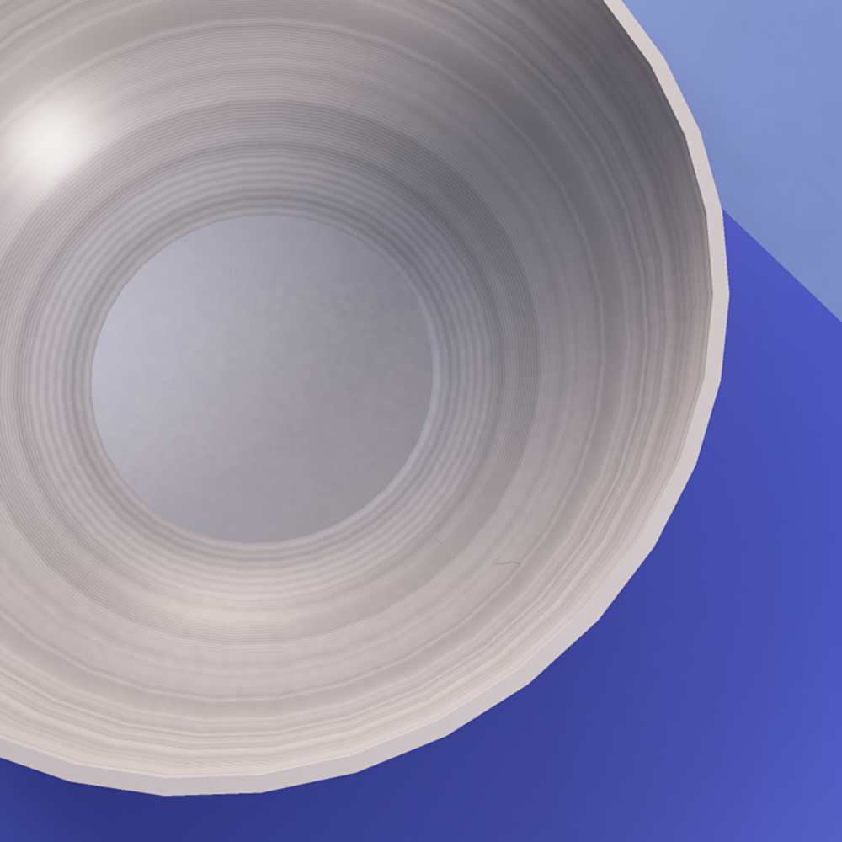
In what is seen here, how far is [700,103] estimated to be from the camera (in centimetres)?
73.8

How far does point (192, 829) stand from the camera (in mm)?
345

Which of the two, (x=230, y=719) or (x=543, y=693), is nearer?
(x=230, y=719)

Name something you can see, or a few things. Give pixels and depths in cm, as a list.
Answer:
- bowl [331,369]: 36.7 cm

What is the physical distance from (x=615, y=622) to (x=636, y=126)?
0.109 meters

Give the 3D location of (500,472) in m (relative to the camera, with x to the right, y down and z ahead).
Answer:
(0.018, 0.011, 0.350)

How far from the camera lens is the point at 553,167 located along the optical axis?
0.350 m

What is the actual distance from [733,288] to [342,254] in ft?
0.304

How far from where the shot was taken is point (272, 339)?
0.370 metres

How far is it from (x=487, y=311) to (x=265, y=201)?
6.0 cm

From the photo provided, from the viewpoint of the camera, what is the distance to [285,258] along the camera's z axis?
0.375 meters

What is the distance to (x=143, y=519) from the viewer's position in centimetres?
35.9

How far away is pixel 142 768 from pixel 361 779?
0.074m

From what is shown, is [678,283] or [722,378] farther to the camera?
[722,378]

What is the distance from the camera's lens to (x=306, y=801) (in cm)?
34.6

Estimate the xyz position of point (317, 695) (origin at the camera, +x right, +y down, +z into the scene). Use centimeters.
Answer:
(-2.1, 5.5, 32.1)

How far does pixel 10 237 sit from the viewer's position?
1.199ft

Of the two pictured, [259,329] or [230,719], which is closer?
[230,719]
